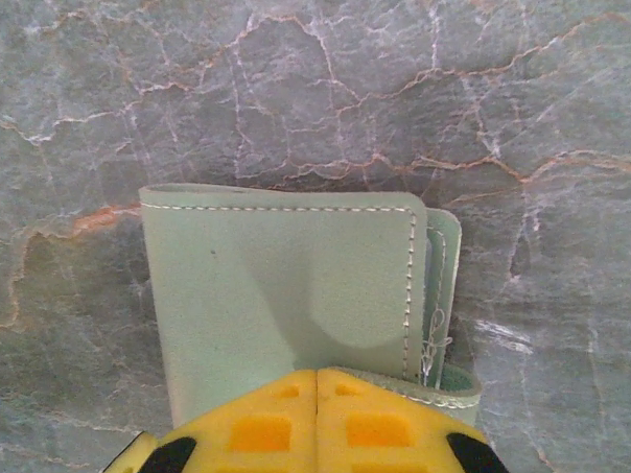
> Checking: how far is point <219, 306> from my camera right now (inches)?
3.9
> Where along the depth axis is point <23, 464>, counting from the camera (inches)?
7.3
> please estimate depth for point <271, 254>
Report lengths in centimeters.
9.3
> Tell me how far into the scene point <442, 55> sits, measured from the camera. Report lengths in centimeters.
8.7
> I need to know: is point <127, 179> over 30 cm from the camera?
no
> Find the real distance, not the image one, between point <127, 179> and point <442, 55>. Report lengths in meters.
0.093
